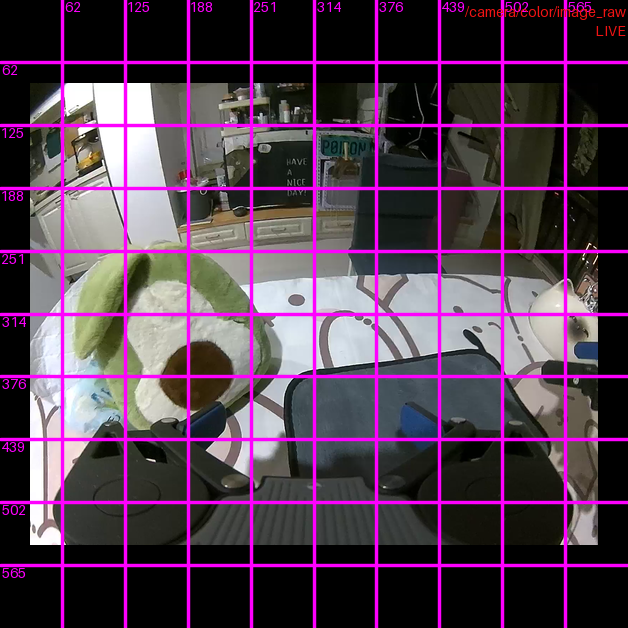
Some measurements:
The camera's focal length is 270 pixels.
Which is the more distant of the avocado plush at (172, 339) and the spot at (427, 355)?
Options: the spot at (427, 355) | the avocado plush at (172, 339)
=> the spot at (427, 355)
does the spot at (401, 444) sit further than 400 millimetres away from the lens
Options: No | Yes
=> No
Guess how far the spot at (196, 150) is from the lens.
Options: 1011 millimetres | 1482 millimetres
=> 1482 millimetres
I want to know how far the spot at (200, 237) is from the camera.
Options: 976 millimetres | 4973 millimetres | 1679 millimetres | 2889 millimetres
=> 1679 millimetres
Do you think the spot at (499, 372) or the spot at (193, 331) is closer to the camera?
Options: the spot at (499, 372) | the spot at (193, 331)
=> the spot at (193, 331)
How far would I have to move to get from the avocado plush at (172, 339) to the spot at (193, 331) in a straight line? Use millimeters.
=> 19 millimetres
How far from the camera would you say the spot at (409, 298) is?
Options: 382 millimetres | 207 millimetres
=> 382 millimetres
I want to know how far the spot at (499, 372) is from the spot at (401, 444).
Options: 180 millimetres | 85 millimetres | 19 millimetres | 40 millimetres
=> 180 millimetres
